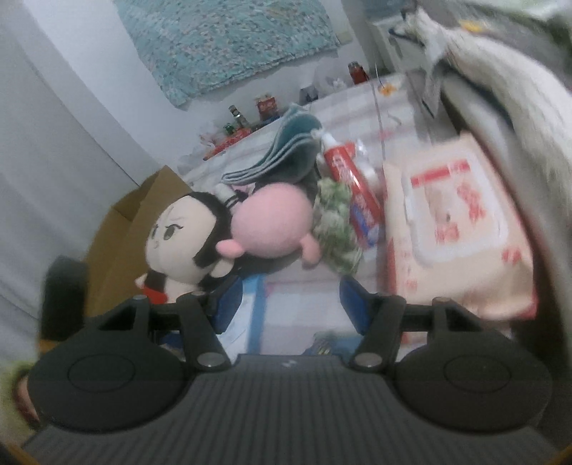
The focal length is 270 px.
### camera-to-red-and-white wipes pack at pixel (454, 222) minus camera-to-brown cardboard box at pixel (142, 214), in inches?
-9.6 inches.

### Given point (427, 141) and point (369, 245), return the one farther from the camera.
Point (427, 141).

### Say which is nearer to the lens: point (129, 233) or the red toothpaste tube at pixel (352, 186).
The red toothpaste tube at pixel (352, 186).

